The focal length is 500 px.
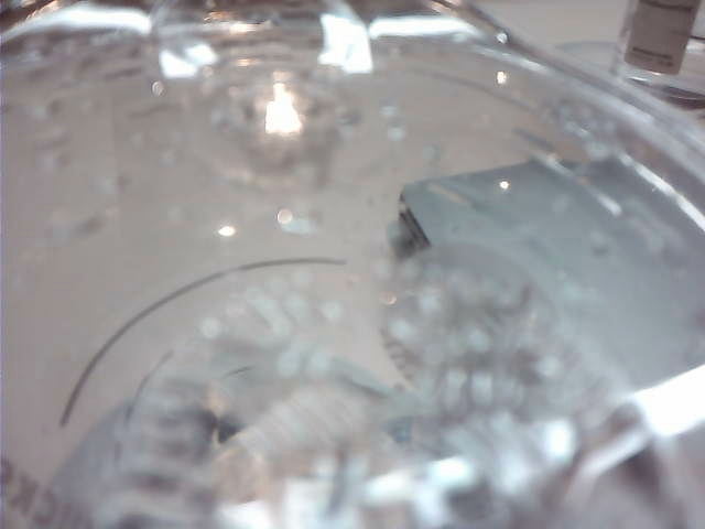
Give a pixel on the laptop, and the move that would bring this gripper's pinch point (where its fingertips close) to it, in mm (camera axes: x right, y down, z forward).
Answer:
[573, 254], offset (97, -43, 113)

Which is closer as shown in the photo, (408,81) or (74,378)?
(74,378)

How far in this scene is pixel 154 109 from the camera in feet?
0.970

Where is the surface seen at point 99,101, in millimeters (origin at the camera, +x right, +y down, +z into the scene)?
(-157, -98, 300)

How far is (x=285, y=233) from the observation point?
8.77 inches

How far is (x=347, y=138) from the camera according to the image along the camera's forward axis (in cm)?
28.3

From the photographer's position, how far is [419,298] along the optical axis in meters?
0.199

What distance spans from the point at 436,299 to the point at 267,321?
0.067m

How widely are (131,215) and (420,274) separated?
134 millimetres

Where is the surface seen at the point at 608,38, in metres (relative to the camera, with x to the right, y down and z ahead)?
(0.186, -0.172, 0.379)

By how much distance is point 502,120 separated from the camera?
0.982 ft

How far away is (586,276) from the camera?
0.663ft

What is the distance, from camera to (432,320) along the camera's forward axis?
0.192 m

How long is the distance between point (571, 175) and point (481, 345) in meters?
0.100

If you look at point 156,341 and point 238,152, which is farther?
point 238,152

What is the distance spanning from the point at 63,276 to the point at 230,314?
0.237ft

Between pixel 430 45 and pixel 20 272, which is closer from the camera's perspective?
pixel 20 272

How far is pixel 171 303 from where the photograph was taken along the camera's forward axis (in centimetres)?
19.1
